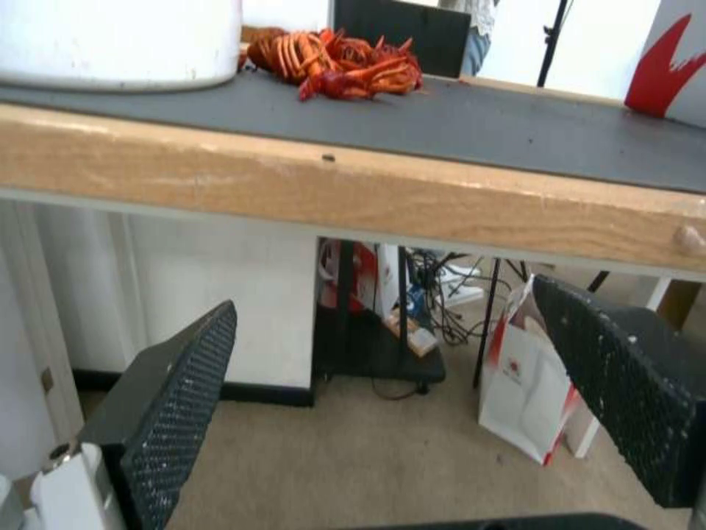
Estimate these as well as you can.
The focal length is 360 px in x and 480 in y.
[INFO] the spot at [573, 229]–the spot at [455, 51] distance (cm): 53.1
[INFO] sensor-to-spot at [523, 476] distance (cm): 100.2
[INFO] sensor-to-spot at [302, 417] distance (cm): 106.4
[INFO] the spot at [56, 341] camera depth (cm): 84.1
